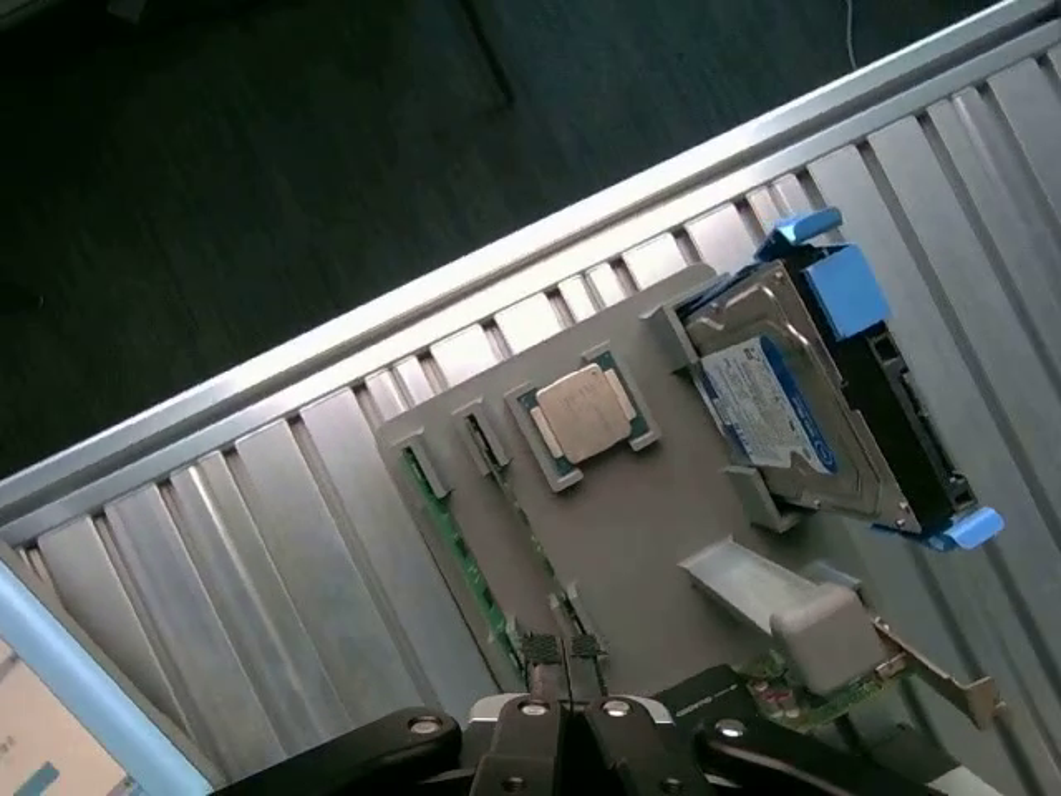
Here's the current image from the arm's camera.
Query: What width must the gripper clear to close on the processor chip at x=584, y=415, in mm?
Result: Looks like 49 millimeters.
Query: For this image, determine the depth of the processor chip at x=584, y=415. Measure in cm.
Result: It's 34.1 centimeters away.
